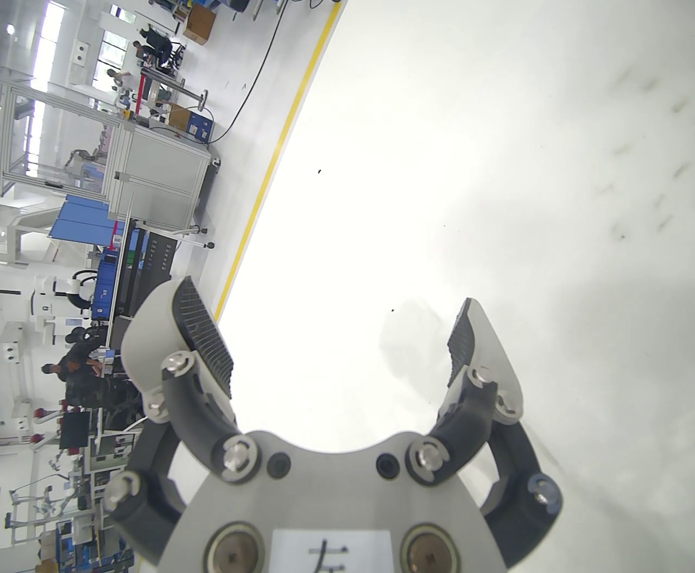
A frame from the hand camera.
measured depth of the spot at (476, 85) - 6.7 in.
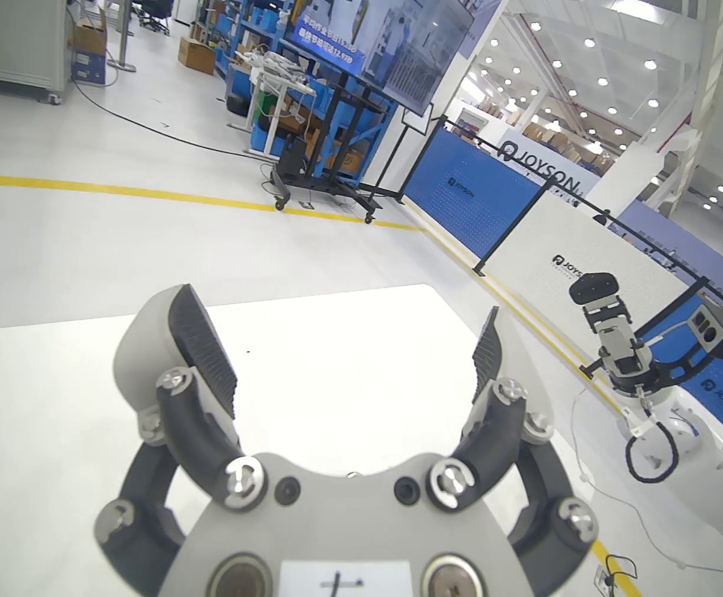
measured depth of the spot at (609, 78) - 175.7 in.
